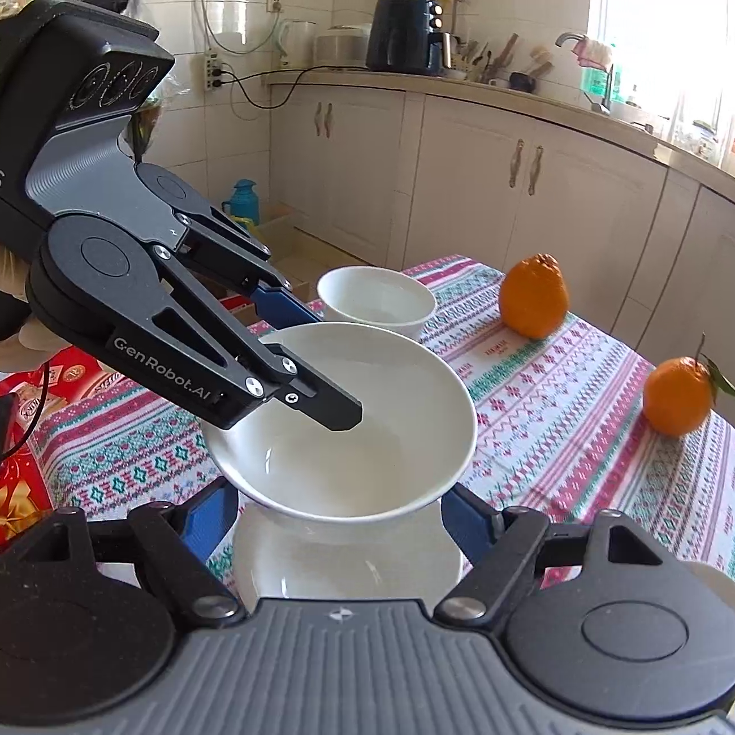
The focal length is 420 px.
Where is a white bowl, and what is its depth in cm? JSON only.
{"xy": [362, 294], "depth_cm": 41.5}
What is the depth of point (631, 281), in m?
0.850
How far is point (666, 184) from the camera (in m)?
0.664
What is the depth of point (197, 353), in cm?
11.6
